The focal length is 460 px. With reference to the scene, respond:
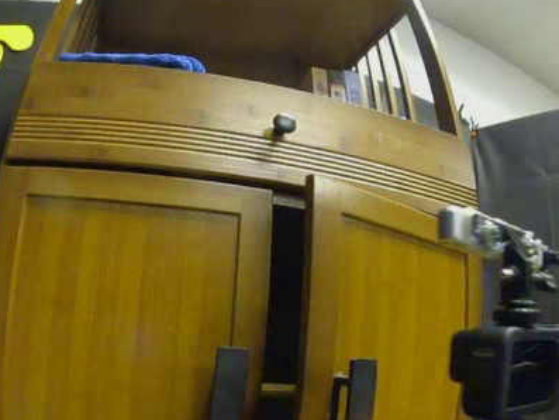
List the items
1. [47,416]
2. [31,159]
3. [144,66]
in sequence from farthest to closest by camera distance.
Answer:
[144,66] → [31,159] → [47,416]

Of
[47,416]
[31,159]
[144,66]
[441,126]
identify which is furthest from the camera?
[441,126]

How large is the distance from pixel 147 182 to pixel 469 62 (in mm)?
2153

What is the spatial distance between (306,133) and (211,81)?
0.391 feet

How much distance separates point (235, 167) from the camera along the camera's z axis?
0.440 meters

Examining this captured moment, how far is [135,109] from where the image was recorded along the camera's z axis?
433mm

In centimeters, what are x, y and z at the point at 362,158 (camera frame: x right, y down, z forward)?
(9.3, -6.8, 49.8)

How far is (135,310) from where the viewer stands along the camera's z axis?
366mm

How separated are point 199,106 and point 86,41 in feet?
1.315

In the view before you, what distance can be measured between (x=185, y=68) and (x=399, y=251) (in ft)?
1.095

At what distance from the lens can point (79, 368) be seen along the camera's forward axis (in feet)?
1.085

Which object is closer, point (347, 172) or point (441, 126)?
point (347, 172)

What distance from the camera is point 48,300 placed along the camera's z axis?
0.340 m

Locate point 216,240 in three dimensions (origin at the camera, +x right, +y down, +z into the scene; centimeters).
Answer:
(-5.8, 3.1, 40.9)

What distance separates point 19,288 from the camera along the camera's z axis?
1.092 feet

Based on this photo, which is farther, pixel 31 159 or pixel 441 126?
pixel 441 126

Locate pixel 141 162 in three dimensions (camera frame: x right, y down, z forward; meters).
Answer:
(-0.125, -0.054, 0.409)

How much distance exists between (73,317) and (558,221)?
1.238 m

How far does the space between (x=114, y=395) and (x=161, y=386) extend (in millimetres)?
42

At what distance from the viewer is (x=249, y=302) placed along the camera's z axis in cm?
40.1

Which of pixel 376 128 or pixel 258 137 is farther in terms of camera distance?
pixel 376 128

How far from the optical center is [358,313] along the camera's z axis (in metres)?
0.373

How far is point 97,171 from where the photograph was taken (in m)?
0.392
